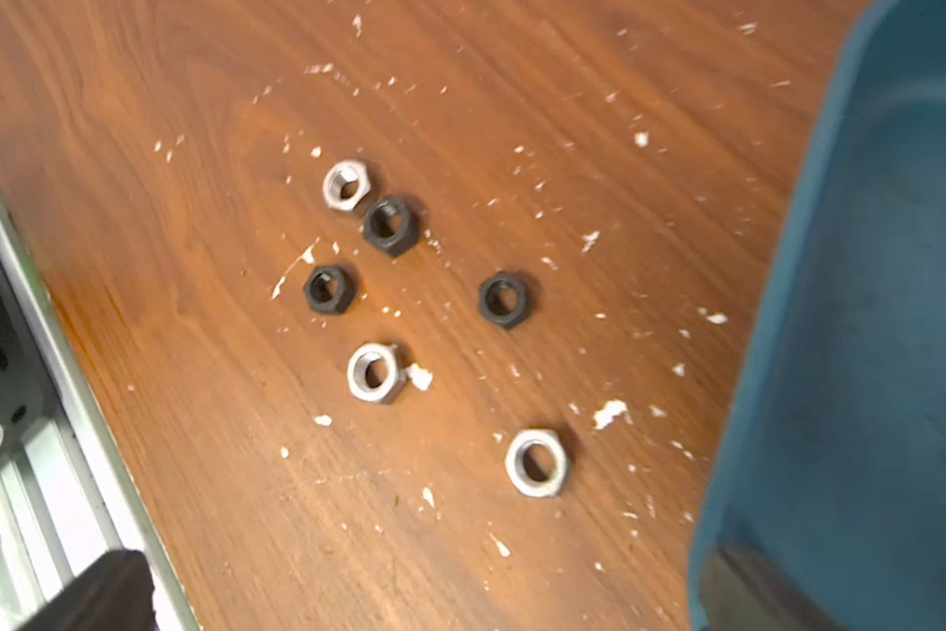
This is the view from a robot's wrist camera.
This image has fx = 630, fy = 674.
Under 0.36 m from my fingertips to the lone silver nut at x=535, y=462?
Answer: Yes
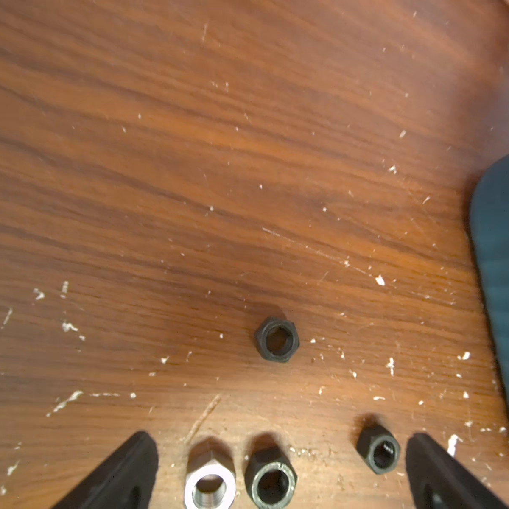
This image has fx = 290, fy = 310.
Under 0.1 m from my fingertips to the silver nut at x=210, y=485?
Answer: Yes
